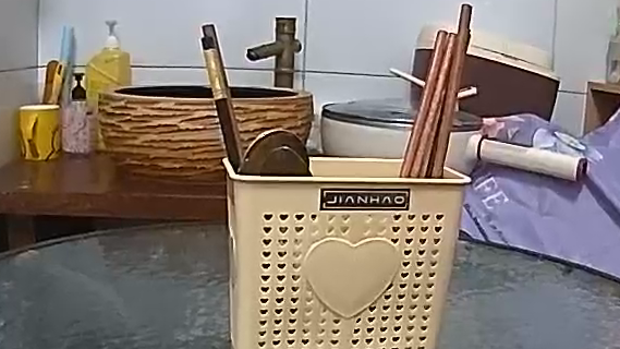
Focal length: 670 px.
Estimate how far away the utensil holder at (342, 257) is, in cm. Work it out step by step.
Actual size ≈ 13.4 cm
Edge pixels: (231, 289), (447, 289)
Size in pixels = 447 − 231 = 216 px
Distance = focal length × actual size ÷ size in pixels = 670 × 13.4 ÷ 216 = 41.6 cm
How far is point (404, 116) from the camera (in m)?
1.061
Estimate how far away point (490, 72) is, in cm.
119.6
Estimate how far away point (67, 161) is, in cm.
126.2
